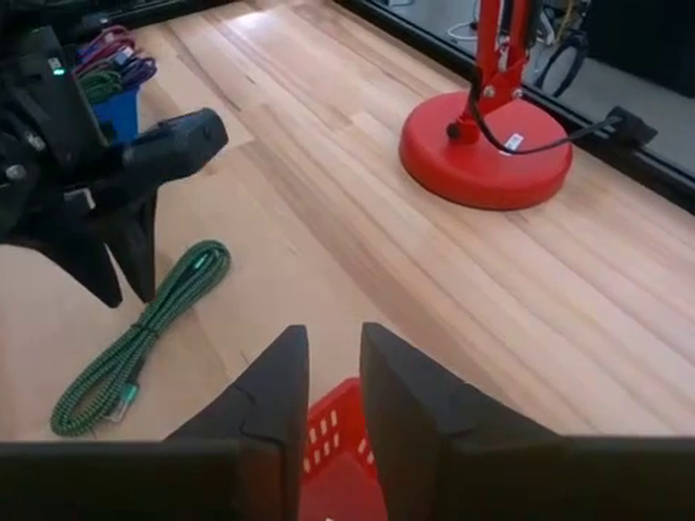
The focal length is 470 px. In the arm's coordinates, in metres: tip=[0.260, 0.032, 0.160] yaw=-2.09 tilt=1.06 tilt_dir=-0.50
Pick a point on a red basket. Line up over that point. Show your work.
Red basket: pixel (342, 494)
Spot straight below the gripper: (328, 516)
Gap right in the image ≈ 0.008 m
Gap up in the image ≈ 0.009 m
Image right, in the arm's axes = (cos(yaw), sin(yaw)) = (cos(-2.09), sin(-2.09)) = (-0.496, -0.868)
Image up, in the arm's axes = (-sin(yaw), cos(yaw)) = (0.868, -0.496)
Move = gap right * image right + gap up * image up = 0.008 * (-0.496, -0.868) + 0.009 * (0.868, -0.496) = (0.004, -0.011) m
Target = tip + move = (0.260, 0.032) + (0.004, -0.011) = (0.264, 0.021) m
Distance to move = sqrt(0.004^2 + (-0.011)^2) = 0.012 m
Lined up to begin with (within 0.02 m)? 0.012 < 0.02, so yes
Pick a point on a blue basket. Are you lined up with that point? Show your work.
Blue basket: pixel (116, 110)
Spot straight below the gripper: (328, 516)
Gap right in the image ≈ -0.175 m
Gap up in the image ≈ 0.320 m
Image right, in the arm's axes = (cos(yaw), sin(yaw)) = (cos(-2.09), sin(-2.09)) = (-0.496, -0.868)
Image up, in the arm's axes = (-sin(yaw), cos(yaw)) = (0.868, -0.496)
Move = gap right * image right + gap up * image up = -0.175 * (-0.496, -0.868) + 0.320 * (0.868, -0.496) = (0.365, -0.007) m
Target = tip + move = (0.260, 0.032) + (0.365, -0.007) = (0.625, 0.025) m
Distance to move = sqrt(0.365^2 + (-0.007)^2) = 0.365 m
Lined up (within 0.02 m)? 0.365 >= 0.02, so no
